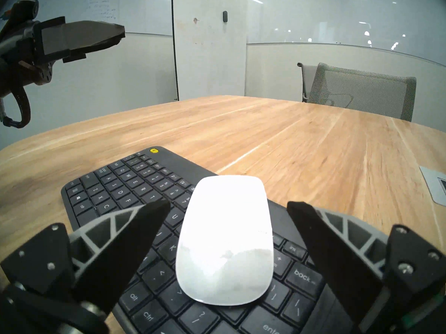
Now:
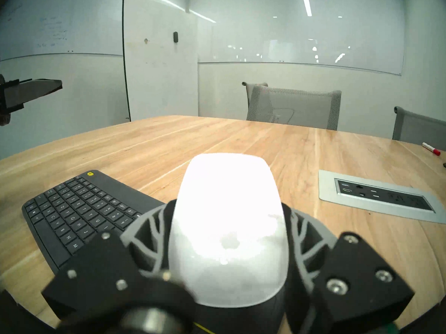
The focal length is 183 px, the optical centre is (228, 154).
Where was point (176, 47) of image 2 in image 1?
[225, 27]
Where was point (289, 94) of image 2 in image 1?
[359, 76]
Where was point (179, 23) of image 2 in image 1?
[228, 3]
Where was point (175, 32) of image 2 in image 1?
[225, 12]
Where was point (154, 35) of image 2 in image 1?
[203, 14]
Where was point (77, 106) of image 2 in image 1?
[126, 86]
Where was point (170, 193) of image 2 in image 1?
hidden
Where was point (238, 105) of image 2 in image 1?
[287, 90]
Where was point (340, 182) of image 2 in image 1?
[443, 183]
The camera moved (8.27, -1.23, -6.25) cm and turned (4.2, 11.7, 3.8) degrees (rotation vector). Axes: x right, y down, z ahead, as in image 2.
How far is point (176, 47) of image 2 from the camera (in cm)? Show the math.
Same point in image 1: (225, 27)
Lens distortion: too large to triangulate
Depth by eye ~ 228.5 cm
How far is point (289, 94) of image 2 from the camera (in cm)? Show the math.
Same point in image 1: (359, 76)
Lens distortion: too large to triangulate
Depth by eye ~ 93.2 cm
